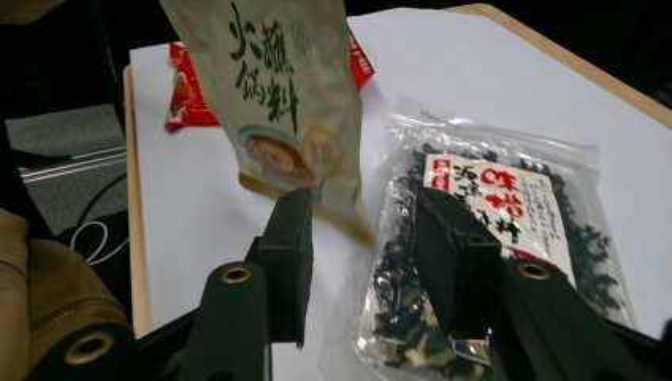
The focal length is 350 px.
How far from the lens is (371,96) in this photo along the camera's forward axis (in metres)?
0.38

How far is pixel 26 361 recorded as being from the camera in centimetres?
19.0

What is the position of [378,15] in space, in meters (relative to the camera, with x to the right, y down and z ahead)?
(0.065, -0.265, 0.514)

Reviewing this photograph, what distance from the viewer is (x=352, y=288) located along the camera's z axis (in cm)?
23.1

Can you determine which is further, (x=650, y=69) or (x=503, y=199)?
(x=650, y=69)

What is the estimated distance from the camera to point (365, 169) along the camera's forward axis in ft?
1.01

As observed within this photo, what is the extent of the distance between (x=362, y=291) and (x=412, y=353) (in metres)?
0.05

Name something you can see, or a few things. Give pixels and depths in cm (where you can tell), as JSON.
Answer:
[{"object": "packet", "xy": [276, 102]}, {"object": "seaweed bag", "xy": [492, 207], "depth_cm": 25.1}]

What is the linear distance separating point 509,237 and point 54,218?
1.29 metres

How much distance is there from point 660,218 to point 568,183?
0.252ft

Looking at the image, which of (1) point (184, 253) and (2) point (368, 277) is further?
(1) point (184, 253)

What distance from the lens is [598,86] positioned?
403 mm

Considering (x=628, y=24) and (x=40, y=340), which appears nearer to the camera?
(x=40, y=340)

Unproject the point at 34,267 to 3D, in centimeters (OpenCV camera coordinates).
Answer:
(-22.1, 5.5, 25.0)

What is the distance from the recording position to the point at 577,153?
31.8cm

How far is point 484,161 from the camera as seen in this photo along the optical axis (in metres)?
0.29

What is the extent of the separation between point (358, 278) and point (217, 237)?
0.362 ft

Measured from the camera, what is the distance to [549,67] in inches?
16.86
